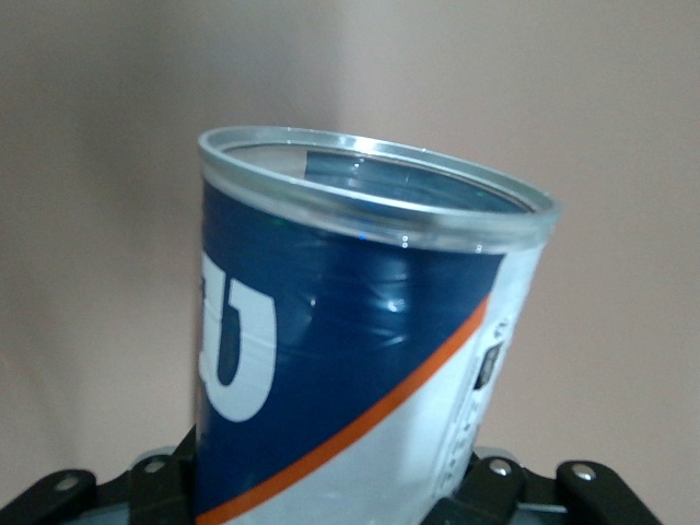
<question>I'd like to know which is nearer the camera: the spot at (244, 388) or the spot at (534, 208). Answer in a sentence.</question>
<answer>Comparing how far the spot at (244, 388) and the spot at (534, 208) are from the camera, the nearer is the spot at (244, 388).</answer>
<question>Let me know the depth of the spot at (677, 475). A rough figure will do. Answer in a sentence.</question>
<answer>The distance between the lens and the spot at (677, 475) is 0.29 meters.</answer>
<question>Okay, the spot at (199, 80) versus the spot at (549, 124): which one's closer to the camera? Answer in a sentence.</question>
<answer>Between the spot at (199, 80) and the spot at (549, 124), the one closer to the camera is the spot at (199, 80).</answer>
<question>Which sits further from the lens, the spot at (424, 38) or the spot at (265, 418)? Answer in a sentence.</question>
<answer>Comparing the spot at (424, 38) and the spot at (265, 418), the more distant object is the spot at (424, 38).</answer>
